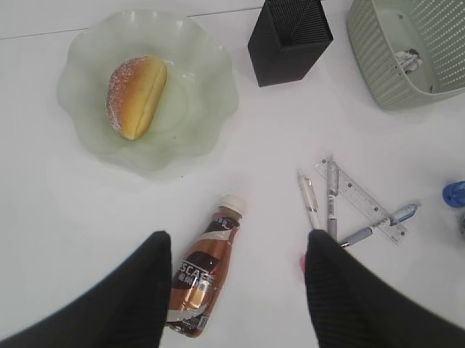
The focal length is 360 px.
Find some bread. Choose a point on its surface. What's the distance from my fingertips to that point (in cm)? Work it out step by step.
Where the fingertips would meet: at (240, 256), depth ≈ 12.0 cm
Bread: at (138, 83), depth ≈ 43.8 cm
Ahead = object depth − fingertip depth = 43.8 − 12.0 = 31.8 cm
Right of the fingertips ≈ -11.8 cm
Down from the fingertips ≈ -12.9 cm
Distance = √(ahead² + right² + down²) = √(31.8² + (-11.8)² + (-12.9)²) = 36.3 cm
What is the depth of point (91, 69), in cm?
46.0
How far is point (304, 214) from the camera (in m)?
0.499
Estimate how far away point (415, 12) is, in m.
0.605
